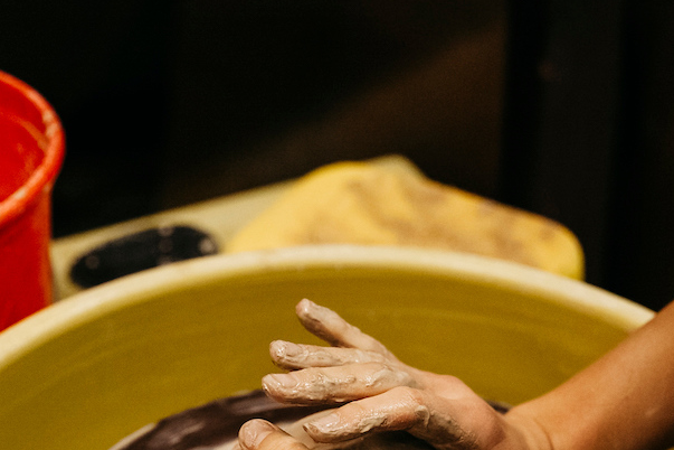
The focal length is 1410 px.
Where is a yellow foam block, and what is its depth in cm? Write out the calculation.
Position in the image: (406, 217)
Edges: (252, 221), (577, 241)
Apparent size = sqrt((577 - 252)^2 + (241 - 221)^2) = 326 px
Real size ≈ 17.5 cm
Depth = focal length * real size / apparent size = 1410 * 17.5 / 326 = 75.7 cm
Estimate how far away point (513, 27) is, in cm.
100.4
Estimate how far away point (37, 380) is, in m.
0.563
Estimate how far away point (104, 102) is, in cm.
87.2
